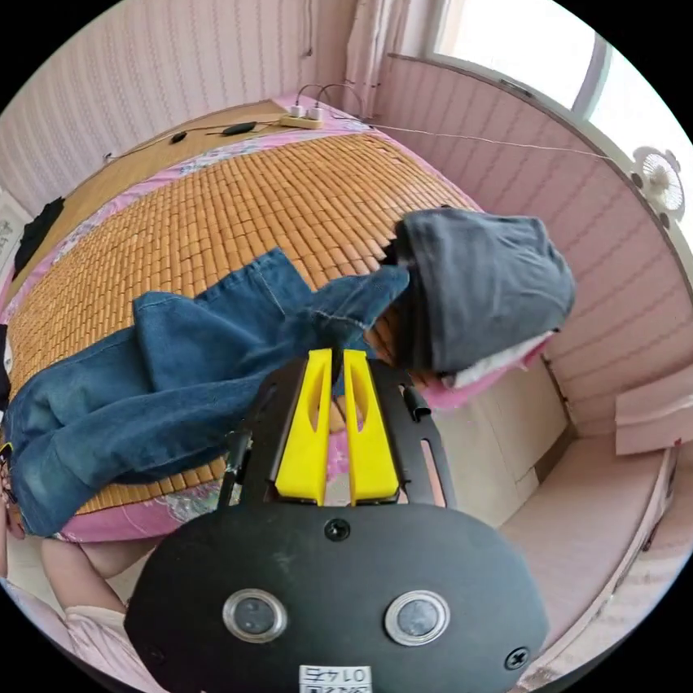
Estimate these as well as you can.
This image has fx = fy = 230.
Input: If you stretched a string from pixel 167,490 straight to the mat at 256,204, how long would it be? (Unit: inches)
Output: 21.6 in
